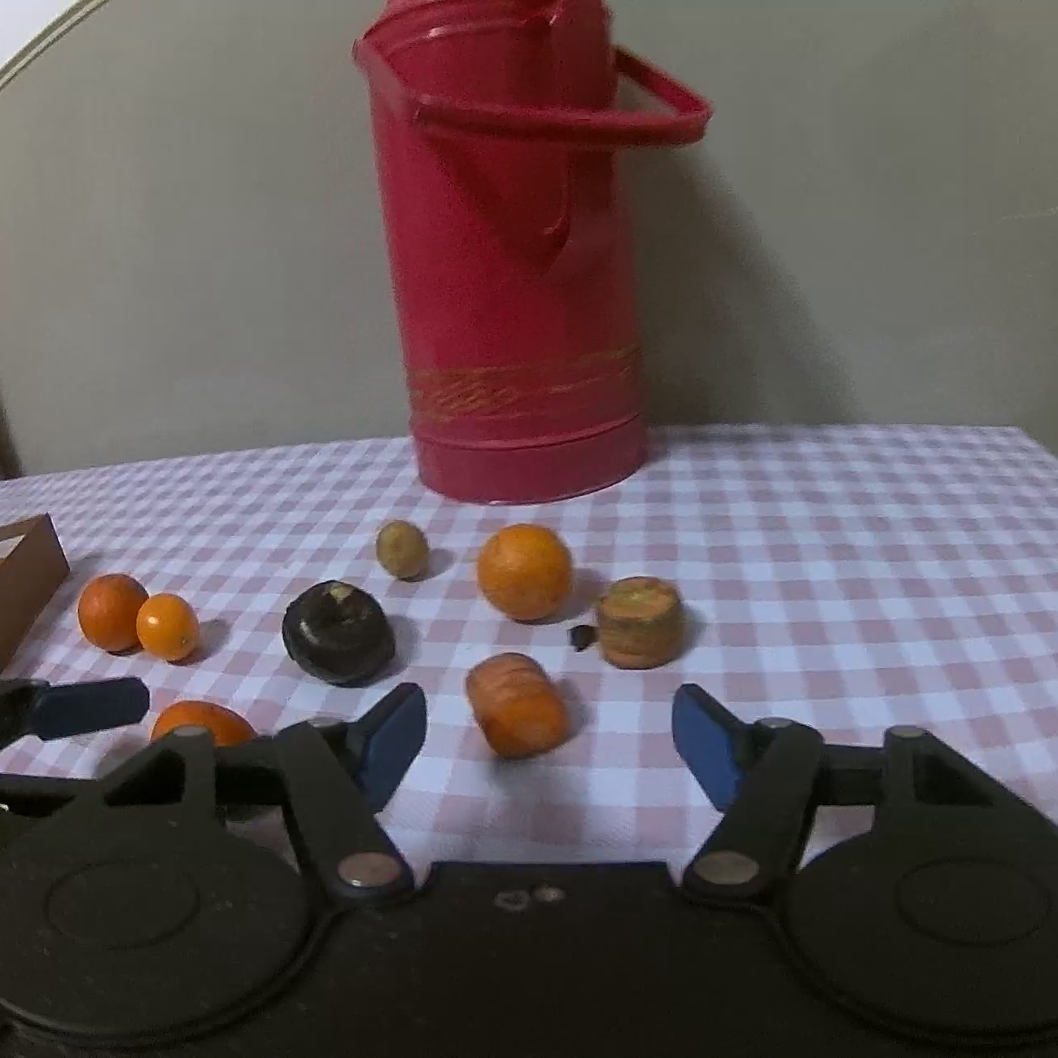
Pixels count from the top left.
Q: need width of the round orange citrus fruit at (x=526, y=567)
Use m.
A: 0.04 m
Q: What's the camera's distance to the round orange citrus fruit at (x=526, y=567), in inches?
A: 9 in
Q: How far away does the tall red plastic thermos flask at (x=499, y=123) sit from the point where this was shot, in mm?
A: 199 mm
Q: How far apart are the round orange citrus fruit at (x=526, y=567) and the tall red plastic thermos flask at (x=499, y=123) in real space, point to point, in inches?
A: 7 in
